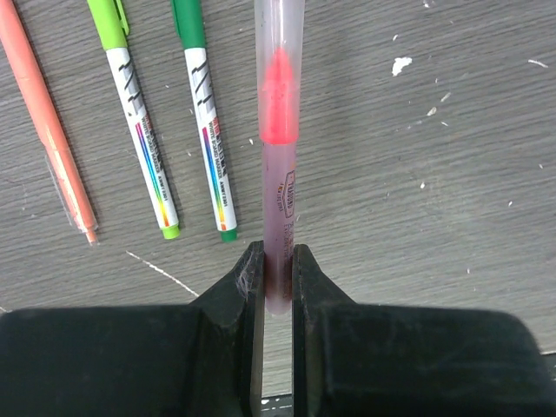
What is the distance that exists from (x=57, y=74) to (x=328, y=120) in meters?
0.142

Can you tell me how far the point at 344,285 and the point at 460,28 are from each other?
14.6 cm

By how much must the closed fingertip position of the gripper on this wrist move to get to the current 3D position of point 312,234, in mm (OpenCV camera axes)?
(22, -3, 46)

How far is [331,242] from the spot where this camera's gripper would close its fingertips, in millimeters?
57

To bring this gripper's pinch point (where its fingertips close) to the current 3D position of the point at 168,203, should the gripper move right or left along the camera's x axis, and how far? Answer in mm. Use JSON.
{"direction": "left", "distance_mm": 57}

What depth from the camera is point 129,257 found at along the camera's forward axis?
8.09 inches

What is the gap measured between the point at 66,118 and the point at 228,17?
10.1 centimetres

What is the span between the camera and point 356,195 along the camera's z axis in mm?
186

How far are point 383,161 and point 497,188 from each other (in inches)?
2.50

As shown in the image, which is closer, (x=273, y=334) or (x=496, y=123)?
(x=496, y=123)

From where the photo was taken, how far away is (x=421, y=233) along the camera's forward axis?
0.628ft

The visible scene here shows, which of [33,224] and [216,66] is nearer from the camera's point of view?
[216,66]

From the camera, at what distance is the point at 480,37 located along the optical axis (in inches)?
6.26

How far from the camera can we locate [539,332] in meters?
0.208

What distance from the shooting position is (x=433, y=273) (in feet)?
0.652

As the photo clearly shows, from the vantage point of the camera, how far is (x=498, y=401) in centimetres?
3.0

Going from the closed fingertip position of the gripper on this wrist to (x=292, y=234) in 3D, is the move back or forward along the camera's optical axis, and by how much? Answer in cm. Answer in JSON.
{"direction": "back", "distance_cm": 2.9}

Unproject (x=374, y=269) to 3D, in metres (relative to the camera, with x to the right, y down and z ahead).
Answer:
(0.057, 0.035, 0.200)

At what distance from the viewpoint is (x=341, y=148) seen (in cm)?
17.9

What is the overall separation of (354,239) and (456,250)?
0.192 ft

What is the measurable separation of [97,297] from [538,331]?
0.276 metres

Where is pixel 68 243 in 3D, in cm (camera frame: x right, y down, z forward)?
(-12.7, 2.0, 20.5)

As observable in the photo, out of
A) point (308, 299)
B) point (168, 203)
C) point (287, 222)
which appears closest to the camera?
point (308, 299)

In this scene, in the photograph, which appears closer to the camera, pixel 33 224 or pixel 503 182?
pixel 503 182

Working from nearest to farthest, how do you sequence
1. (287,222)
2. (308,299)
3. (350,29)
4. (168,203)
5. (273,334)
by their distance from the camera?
(308,299), (287,222), (350,29), (168,203), (273,334)

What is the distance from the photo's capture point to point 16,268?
0.212 metres

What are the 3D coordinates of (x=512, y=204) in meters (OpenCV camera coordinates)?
(0.128, -0.003, 0.184)
